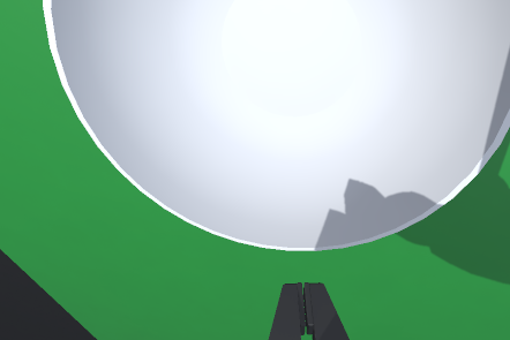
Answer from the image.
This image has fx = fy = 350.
Does the spot at pixel 20,262 sit on the left-hand side of the gripper in this picture? (Y/N)
Y

Along the tool's pointing axis, how far past the tip is the bowl at 295,106 in centimeters?
11.8 centimeters along the approach axis.

how far ahead along the gripper direction is the spot at pixel 20,262
[centimeters]
Something like 18.2 centimeters.

left/right distance from the fingertips to the spot at pixel 470,114
[centimeters]
Probably 7.5 centimeters to the right.

